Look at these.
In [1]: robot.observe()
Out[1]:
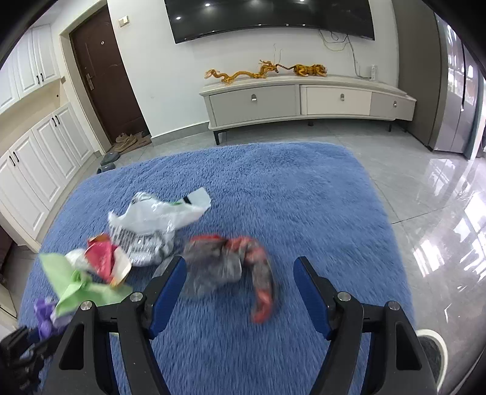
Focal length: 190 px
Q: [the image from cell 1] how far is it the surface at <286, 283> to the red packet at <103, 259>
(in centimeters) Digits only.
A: 15.2
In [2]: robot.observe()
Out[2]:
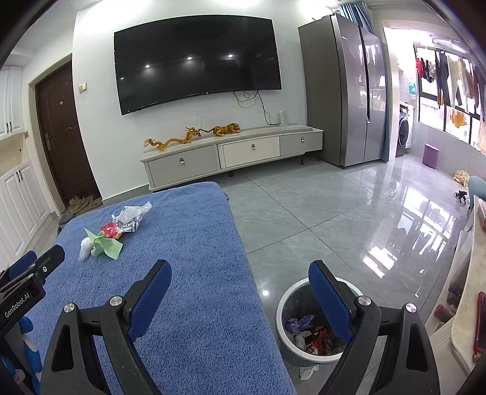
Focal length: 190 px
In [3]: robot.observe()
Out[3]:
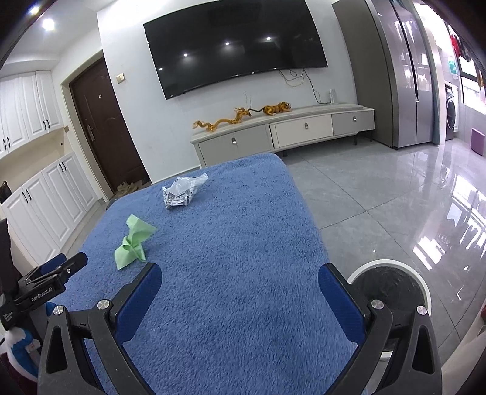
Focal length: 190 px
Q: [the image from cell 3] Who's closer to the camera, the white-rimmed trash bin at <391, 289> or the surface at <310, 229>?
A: surface at <310, 229>
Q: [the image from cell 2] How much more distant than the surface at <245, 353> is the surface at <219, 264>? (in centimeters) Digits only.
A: 12.1
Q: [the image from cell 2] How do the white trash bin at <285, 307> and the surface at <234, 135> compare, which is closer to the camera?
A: white trash bin at <285, 307>
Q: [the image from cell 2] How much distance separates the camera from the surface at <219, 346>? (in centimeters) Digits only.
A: 17.6
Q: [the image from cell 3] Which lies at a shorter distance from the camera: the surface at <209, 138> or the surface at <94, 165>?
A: surface at <209, 138>
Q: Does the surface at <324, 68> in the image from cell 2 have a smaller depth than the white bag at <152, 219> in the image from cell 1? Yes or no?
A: no
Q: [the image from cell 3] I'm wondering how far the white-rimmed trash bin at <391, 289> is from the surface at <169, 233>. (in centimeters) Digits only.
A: 57.2
